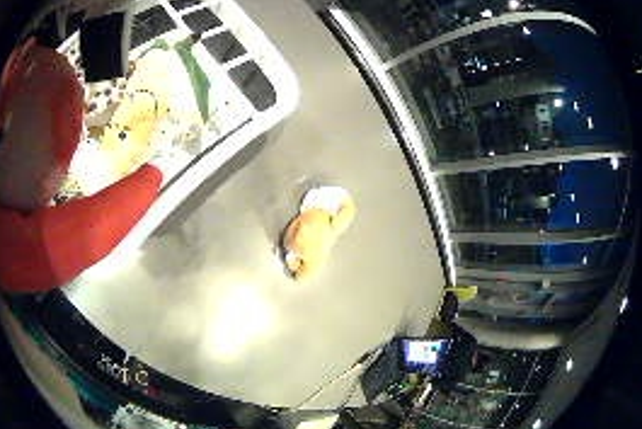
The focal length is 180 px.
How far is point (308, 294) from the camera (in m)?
0.394
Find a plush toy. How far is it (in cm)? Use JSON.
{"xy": [328, 209], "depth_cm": 35.5}
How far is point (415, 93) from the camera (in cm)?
163.4
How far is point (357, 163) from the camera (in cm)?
50.2
